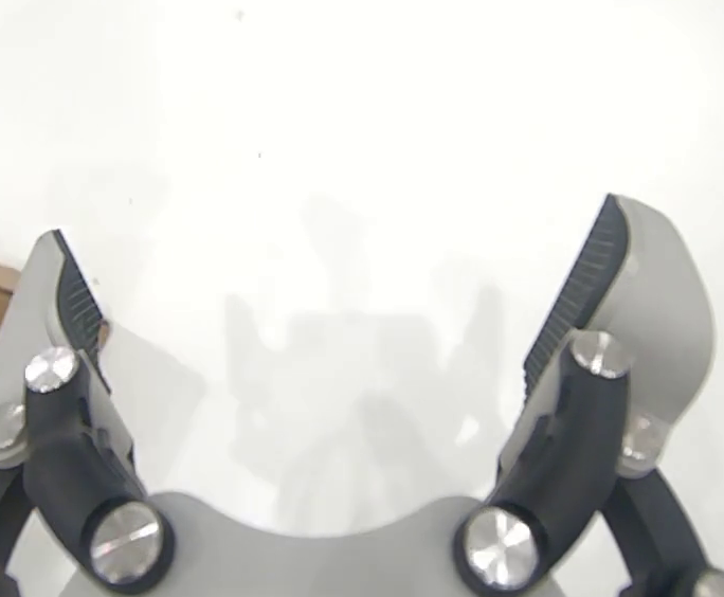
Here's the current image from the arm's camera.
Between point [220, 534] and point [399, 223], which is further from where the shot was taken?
Point [399, 223].
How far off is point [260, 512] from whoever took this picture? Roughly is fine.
Around 232 millimeters.
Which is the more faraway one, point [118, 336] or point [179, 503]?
Point [118, 336].
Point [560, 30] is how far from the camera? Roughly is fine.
Around 273 millimeters.
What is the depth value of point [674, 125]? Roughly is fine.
Around 256 millimeters.
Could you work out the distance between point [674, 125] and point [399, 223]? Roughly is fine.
Around 144 millimeters.
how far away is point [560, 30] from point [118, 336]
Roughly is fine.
Around 289 millimeters.
